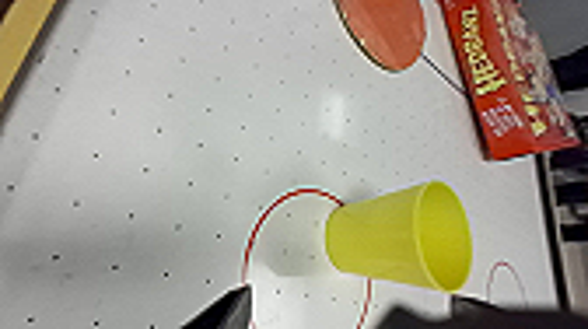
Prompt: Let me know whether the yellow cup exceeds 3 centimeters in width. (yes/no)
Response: Yes

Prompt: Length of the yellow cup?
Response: About 10.0 centimeters

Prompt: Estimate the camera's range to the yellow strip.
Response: About 14.0 centimeters

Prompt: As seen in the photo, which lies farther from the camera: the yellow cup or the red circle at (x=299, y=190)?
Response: The red circle

